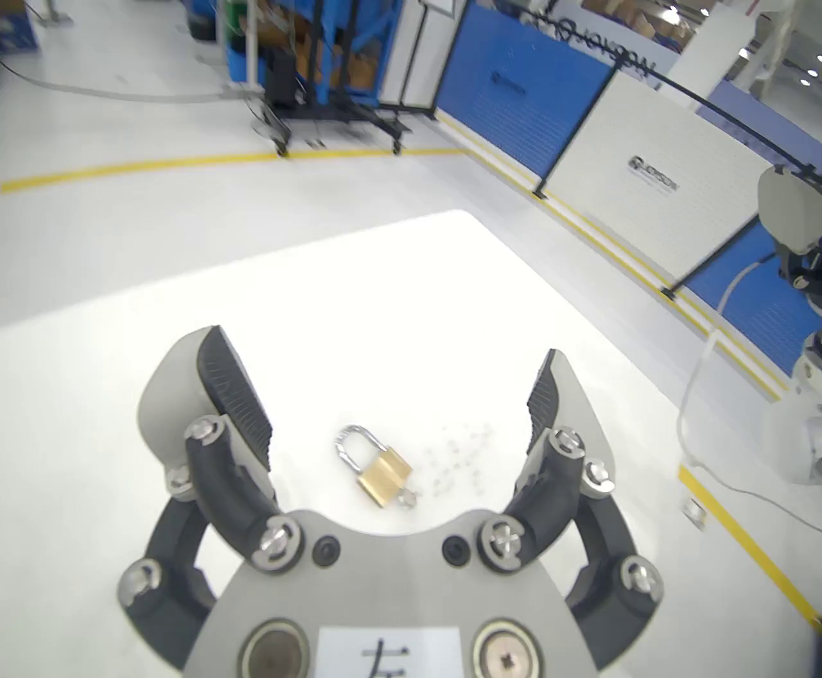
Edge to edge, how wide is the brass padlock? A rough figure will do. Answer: about 44 mm
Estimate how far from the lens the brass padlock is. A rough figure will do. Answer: about 285 mm
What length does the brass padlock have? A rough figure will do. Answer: about 98 mm
